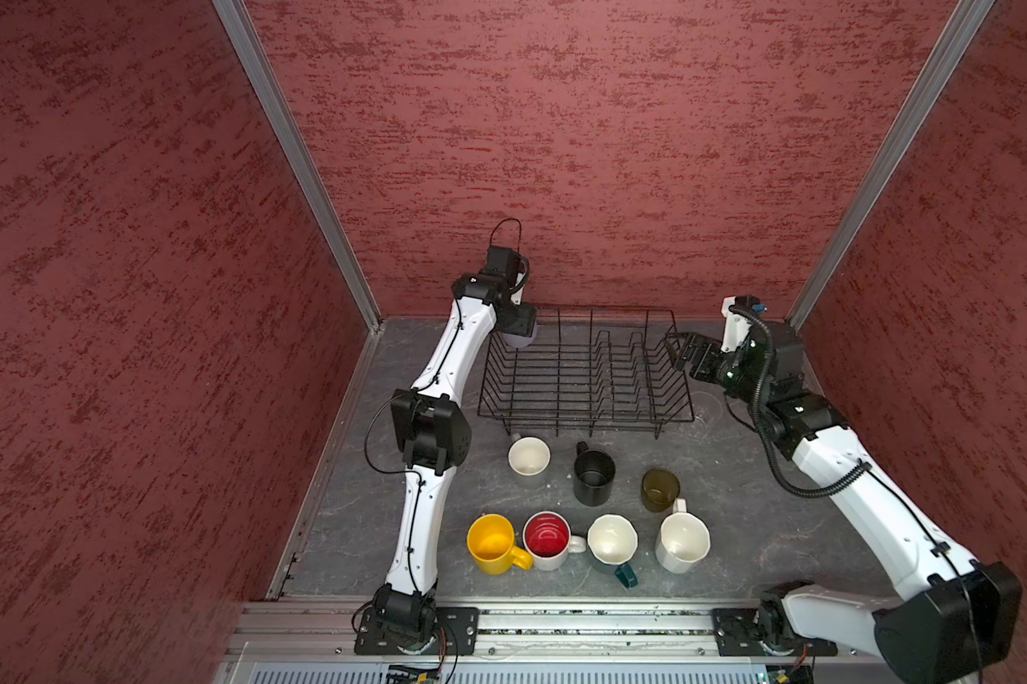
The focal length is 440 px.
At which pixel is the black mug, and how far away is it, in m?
(594, 471), 0.913 m
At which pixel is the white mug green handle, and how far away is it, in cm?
(613, 539), 82.5 cm
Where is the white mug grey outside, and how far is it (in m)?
(527, 455), 0.909 m
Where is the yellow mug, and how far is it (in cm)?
(491, 538), 84.0 cm
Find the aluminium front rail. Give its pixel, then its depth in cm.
(508, 628), 76.5 cm
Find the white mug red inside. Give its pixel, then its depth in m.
(548, 537), 0.856 m
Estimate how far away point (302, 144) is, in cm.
88.7
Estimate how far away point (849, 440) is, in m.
0.516
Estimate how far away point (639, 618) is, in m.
0.780
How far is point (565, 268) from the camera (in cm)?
113.4
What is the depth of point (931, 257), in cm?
81.7
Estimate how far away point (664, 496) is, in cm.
90.9
